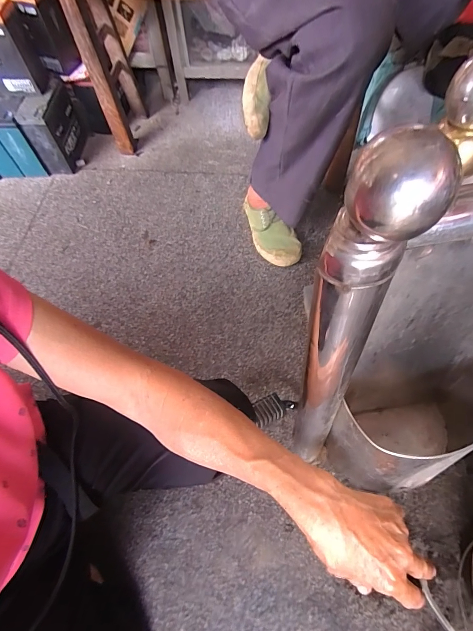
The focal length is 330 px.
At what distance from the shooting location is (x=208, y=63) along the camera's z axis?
121.0cm

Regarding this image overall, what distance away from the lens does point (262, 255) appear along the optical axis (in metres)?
0.885

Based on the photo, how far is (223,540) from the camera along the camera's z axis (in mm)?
563

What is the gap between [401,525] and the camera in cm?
26.2

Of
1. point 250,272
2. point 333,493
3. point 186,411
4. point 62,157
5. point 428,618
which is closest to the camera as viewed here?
point 333,493

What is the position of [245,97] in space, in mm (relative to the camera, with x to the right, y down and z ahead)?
(19, -386, 655)

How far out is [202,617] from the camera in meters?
0.504

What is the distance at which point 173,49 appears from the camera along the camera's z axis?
1.191 m

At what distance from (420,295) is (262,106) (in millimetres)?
566

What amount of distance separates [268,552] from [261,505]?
8.0 centimetres

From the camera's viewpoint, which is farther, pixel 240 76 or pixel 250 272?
pixel 240 76

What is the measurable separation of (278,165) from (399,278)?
60.5cm

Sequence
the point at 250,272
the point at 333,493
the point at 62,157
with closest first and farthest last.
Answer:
1. the point at 333,493
2. the point at 250,272
3. the point at 62,157

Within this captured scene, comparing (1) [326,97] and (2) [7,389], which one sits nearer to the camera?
(2) [7,389]

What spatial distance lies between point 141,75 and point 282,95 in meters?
0.956

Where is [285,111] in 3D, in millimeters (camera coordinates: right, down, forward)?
(86, -336, 605)

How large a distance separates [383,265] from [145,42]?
139.1cm

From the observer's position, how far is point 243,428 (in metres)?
0.292

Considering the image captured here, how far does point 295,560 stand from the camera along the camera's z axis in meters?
0.529

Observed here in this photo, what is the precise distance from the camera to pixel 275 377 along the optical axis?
718mm

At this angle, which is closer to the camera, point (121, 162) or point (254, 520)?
point (254, 520)

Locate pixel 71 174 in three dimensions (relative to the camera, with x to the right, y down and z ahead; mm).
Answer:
(-517, -428, 1126)

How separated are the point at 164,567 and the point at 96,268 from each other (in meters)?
0.733
